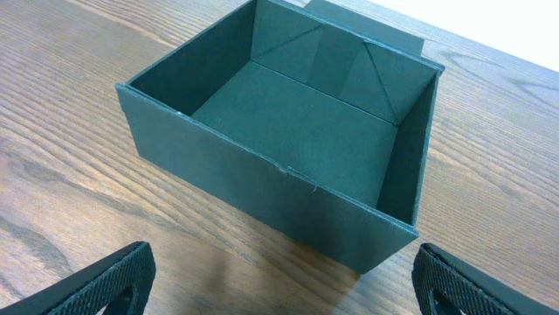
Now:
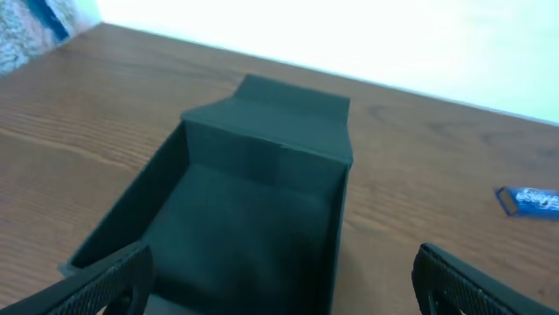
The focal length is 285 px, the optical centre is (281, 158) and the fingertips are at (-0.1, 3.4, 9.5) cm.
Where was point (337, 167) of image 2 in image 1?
[423, 74]
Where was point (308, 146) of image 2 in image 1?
[394, 45]
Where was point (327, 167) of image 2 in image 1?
[410, 74]
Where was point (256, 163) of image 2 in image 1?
[325, 63]
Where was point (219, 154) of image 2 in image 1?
[285, 48]
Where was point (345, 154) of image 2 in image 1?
[433, 62]
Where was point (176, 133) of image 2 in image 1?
[246, 8]
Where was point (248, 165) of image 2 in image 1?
[315, 67]
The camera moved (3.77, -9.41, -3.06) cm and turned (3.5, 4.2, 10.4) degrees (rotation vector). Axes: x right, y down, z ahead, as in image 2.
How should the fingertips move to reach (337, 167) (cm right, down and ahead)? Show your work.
In image 1: (423, 74)
Lens distortion: small
Without the rotation = (423, 74) rotated by (-3.5, -4.2, -10.4) degrees = (381, 74)
Shift in y = 74 − 167 = -93 px
Pixels from centre = 74 − 158 = -84 px
Depth = (focal length × move down − pixels from centre × move ahead) / shift = (285 × (-9.41) − (-84) × (-3.06)) / (-93) = (-2681.85 − 257.04) / (-93) = -2938.89 / (-93) = 31.6 cm
Right of the camera = (x − centre x) × depth / focal length = (337 − 281) × 31.6 / 285 = 6.2 cm
Down from the camera = (y − centre y) × depth / focal length = (167 − 158) × 31.6 / 285 = 1.0 cm
From the fingertips = (right, down, depth) − fingertips = (6.2, 1.0, 31.6) − (-0.1, 3.4, 9.5) = (6.3, -2.4, 22.1) cm
Between the fingers? no
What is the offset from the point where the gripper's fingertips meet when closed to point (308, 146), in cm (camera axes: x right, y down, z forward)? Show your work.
In image 1: (394, 45)
Lens distortion: small
Without the rotation = (394, 45) rotated by (-3.5, -4.2, -10.4) degrees = (349, 51)
Shift in y = 51 − 146 = -95 px
Pixels from centre = 51 − 158 = -107 px
Depth = (focal length × move down − pixels from centre × move ahead) / shift = (285 × (-9.41) − (-107) × (-3.06)) / (-95) = (-2681.85 − 327.42) / (-95) = -3009.27 / (-95) = 31.7 cm
Right of the camera = (x − centre x) × depth / focal length = (308 − 281) × 31.7 / 285 = 3.0 cm
Down from the camera = (y − centre y) × depth / focal length = (146 − 158) × 31.7 / 285 = -1.3 cm
From the fingertips = (right, down, depth) − fingertips = (3.0, -1.3, 31.7) − (-0.1, 3.4, 9.5) = (3.1, -4.7, 22.2) cm
Between the fingers? no
